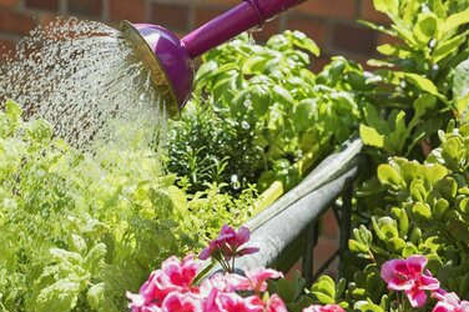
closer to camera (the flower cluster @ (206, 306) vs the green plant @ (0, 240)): The flower cluster.
